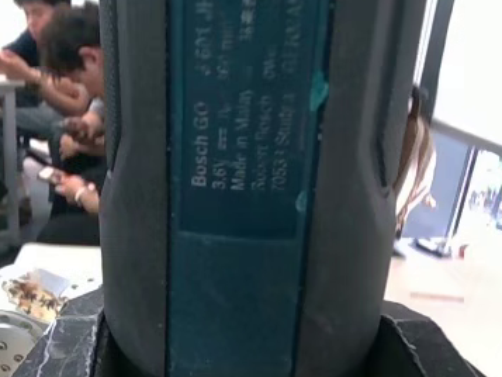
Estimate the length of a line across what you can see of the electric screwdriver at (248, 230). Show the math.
Actual size ≈ 3.6 cm
Endpoints: (101, 230), (394, 230)
Apparent size = 394 − 101 = 293 px
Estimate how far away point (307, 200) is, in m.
0.060
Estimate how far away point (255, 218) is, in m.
0.061
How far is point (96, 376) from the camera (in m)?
0.065
